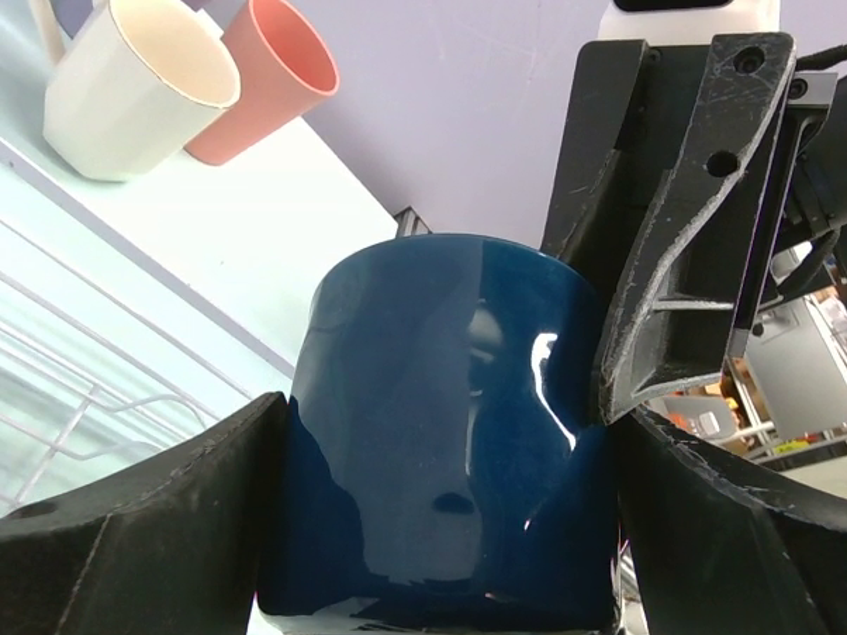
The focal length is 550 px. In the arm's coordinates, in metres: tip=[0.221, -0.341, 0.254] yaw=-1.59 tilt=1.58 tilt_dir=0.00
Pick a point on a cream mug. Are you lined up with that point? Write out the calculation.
Cream mug: at (145, 78)
Where the gripper would land if lowered straight down: (448, 407)
Gap right in the picture ≈ -0.095 m
Gap up in the picture ≈ 0.226 m
Picture right, in the arm's axes = (cos(yaw), sin(yaw)) = (cos(-1.59), sin(-1.59)) = (-0.019, -1.000)
Picture up, in the arm's axes = (-sin(yaw), cos(yaw)) = (1.000, -0.019)
Move = gap right × picture right + gap up × picture up = -0.095 × (-0.019, -1.000) + 0.226 × (1.000, -0.019) = (0.228, 0.091) m
Target = tip + move = (0.221, -0.341) + (0.228, 0.091) = (0.449, -0.250) m
Length of the move = √(0.228² + 0.091²) = 0.245 m
Lined up (within 0.02 m)? 0.245 ≥ 0.02, so no
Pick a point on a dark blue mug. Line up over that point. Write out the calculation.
Dark blue mug: at (448, 499)
Where the gripper would land if lowered straight down: (448, 407)
Gap right in the picture ≈ -0.022 m
Gap up in the picture ≈ -0.039 m
Picture right, in the arm's axes = (cos(yaw), sin(yaw)) = (cos(-1.59), sin(-1.59)) = (-0.019, -1.000)
Picture up, in the arm's axes = (-sin(yaw), cos(yaw)) = (1.000, -0.019)
Move = gap right × picture right + gap up × picture up = -0.022 × (-0.019, -1.000) + (-0.039) × (1.000, -0.019) = (-0.039, 0.023) m
Target = tip + move = (0.221, -0.341) + (-0.039, 0.023) = (0.182, -0.318) m
Length of the move = √((-0.039)² + 0.023²) = 0.045 m
Lined up already (within 0.02 m)? 0.045 ≥ 0.02, so no
